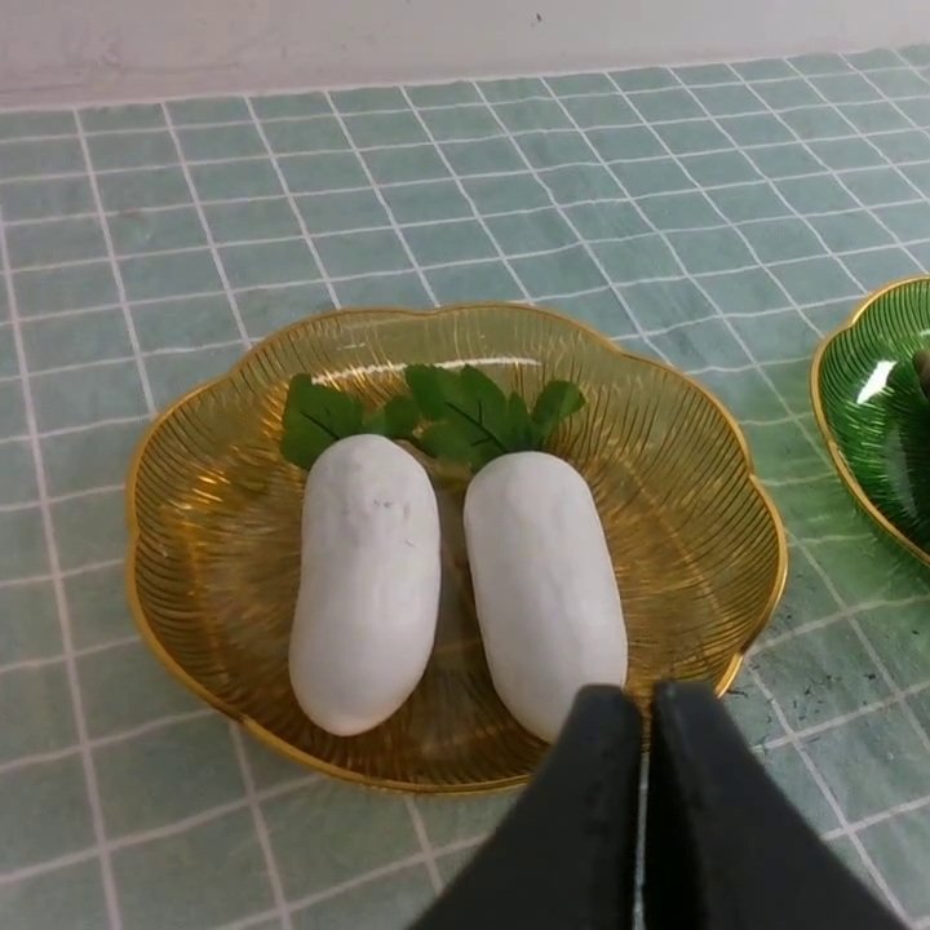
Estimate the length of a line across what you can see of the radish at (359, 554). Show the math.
Real size: about 4.7 cm
Edge pixels: (302, 556), (440, 552)
Size in the image = sqrt((440 - 302)^2 + (556 - 552)^2) = 138 px
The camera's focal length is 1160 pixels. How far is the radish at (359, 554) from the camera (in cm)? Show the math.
Distance = focal length * real size / size in the image = 1160 * 4.7 / 138 = 39.5 cm
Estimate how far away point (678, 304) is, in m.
0.619
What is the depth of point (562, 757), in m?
0.097
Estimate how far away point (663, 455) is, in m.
0.515
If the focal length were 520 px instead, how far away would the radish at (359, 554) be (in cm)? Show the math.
Distance = focal length * real size / size in the image = 520 * 4.7 / 138 = 17.7 cm
